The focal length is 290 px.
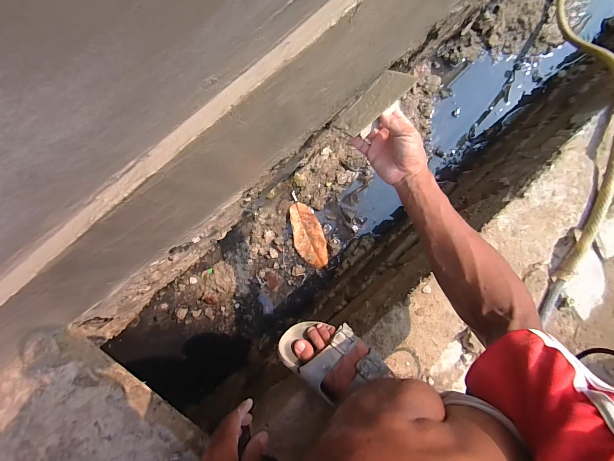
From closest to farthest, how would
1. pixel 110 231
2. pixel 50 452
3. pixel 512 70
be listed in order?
pixel 110 231
pixel 50 452
pixel 512 70

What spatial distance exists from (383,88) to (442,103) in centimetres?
58.6

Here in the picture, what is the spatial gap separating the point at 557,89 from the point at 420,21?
63.6 cm

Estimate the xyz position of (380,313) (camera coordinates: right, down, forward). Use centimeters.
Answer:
(13.2, 15.0, 52.8)

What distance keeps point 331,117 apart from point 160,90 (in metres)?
0.336

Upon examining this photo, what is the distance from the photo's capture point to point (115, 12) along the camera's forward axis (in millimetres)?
144

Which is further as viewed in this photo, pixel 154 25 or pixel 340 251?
pixel 340 251

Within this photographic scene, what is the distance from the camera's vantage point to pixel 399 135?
418 mm

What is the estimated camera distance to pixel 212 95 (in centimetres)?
25.3

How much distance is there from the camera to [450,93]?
0.886 metres

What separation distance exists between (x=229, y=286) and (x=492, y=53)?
105.0cm

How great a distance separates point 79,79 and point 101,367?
0.429m

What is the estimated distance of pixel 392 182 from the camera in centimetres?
44.2

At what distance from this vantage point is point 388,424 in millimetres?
182

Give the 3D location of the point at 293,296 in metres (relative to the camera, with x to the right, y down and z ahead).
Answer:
(-0.040, 0.199, 0.887)

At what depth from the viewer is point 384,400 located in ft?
0.707

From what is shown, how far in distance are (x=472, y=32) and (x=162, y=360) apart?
1333 millimetres

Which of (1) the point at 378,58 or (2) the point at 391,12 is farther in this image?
(1) the point at 378,58

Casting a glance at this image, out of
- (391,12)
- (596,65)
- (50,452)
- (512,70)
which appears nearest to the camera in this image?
(391,12)

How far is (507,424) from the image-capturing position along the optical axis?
240 mm

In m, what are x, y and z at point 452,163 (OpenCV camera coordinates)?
(0.437, -0.203, 0.880)

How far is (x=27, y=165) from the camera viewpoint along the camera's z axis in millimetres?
179

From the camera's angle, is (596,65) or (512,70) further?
(512,70)
